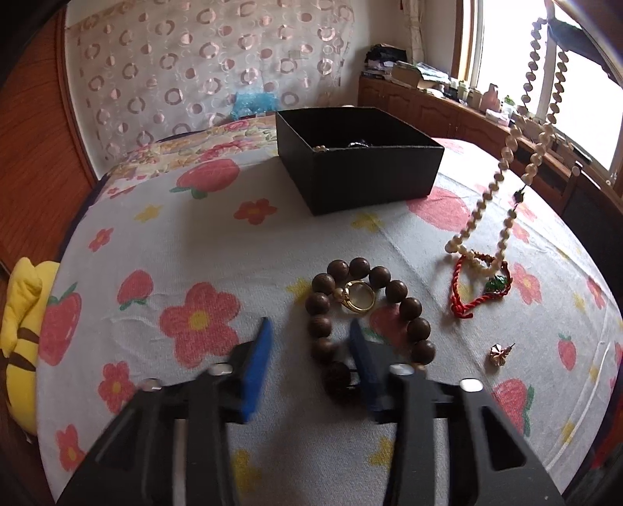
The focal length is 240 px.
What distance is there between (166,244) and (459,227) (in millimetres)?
256

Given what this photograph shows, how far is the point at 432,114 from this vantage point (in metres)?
1.201

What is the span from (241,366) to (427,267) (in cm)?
13.8

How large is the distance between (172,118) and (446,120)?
6.486 ft

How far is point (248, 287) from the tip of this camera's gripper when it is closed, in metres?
0.047

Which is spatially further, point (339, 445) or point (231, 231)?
point (231, 231)

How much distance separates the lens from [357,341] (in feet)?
0.342

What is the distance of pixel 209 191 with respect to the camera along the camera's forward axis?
0.217 meters

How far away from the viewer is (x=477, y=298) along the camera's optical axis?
0.453ft

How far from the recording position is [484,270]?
0.149 metres

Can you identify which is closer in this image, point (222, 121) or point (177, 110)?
point (177, 110)

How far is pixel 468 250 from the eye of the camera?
0.556 feet

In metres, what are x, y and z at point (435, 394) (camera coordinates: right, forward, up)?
(0.043, 0.065, -0.045)

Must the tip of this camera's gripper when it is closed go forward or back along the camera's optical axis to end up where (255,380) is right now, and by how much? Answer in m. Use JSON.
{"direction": "back", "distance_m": 0.052}

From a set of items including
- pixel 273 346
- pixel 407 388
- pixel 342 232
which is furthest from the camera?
pixel 342 232

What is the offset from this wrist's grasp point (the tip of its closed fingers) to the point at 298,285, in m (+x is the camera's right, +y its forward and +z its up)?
(-0.007, 0.017, 0.022)

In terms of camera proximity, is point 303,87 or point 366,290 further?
point 303,87

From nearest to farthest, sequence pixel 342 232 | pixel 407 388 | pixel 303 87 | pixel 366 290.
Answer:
1. pixel 407 388
2. pixel 366 290
3. pixel 342 232
4. pixel 303 87

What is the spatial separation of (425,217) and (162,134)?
2078mm

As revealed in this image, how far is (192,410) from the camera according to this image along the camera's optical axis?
0.054 meters

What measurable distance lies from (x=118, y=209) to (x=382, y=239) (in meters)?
0.286

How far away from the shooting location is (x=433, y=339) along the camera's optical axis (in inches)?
4.84

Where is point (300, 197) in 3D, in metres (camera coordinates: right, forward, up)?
(-0.010, 0.207, 0.060)

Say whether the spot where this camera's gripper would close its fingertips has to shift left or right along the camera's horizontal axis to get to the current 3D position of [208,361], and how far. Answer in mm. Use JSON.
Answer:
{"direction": "left", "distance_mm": 56}

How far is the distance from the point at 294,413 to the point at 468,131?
1.544 m

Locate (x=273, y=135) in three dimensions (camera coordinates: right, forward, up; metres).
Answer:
(-0.181, 1.010, 0.614)

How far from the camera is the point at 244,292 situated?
143mm
